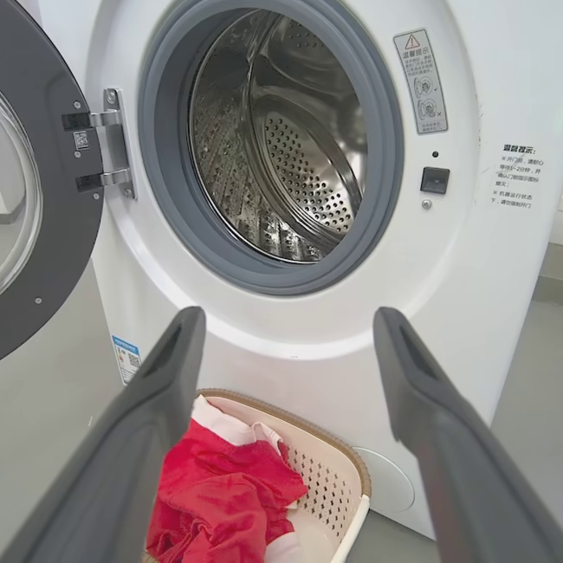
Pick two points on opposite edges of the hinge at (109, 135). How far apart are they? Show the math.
Physical span ≈ 11.6 cm
Endpoints: (103, 93), (116, 185)
Span in the image = sqrt((116 - 103)^2 + (185 - 93)^2) = 93 px
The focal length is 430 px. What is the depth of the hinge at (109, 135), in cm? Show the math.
Depth = focal length * physical span / span in the image = 430 * 11.6 / 93 = 53.6 cm
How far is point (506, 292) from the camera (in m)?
0.36
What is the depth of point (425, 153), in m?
0.37
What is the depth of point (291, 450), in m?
0.58
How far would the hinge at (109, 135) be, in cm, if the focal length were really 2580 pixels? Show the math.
Depth = focal length * physical span / span in the image = 2580 * 11.6 / 93 = 321.8 cm
